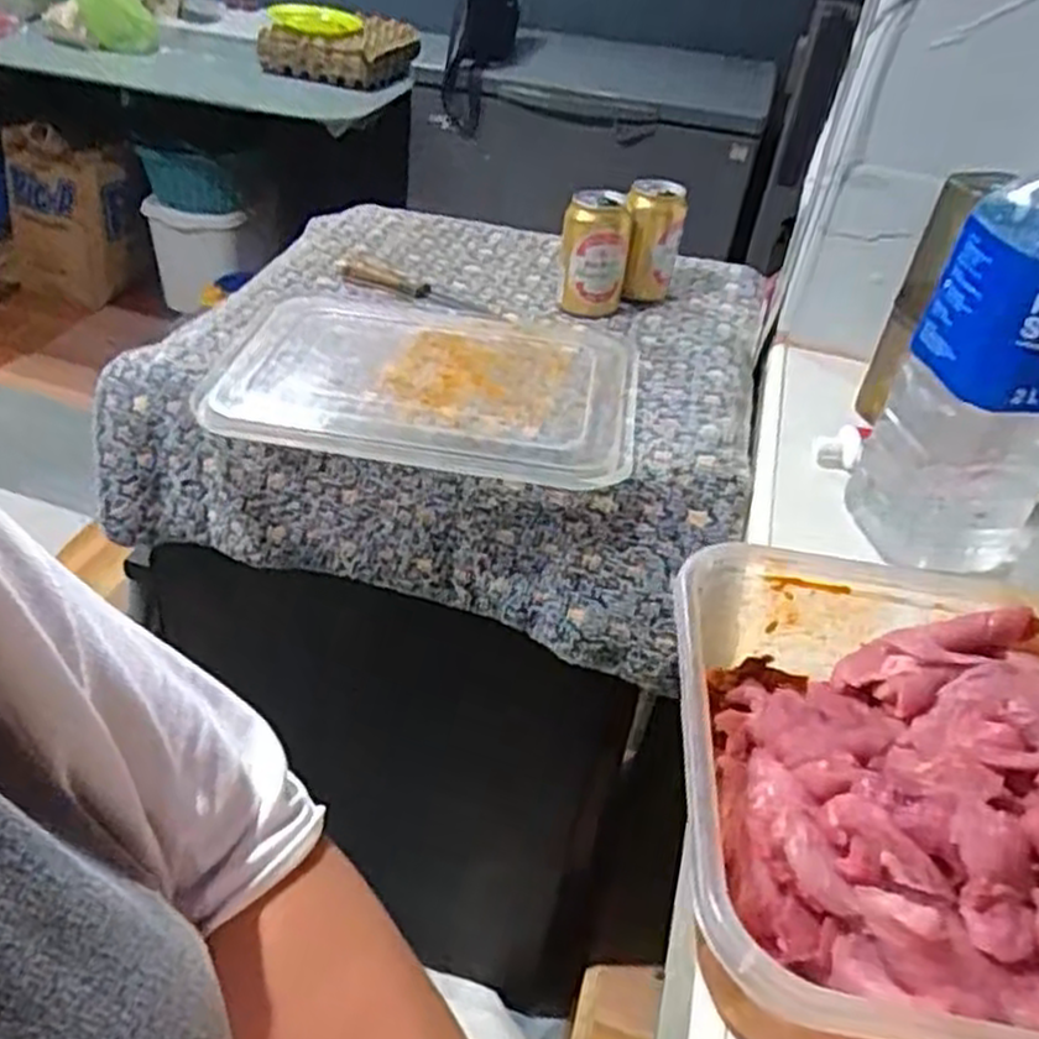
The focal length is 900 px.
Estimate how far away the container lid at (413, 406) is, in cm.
81.0
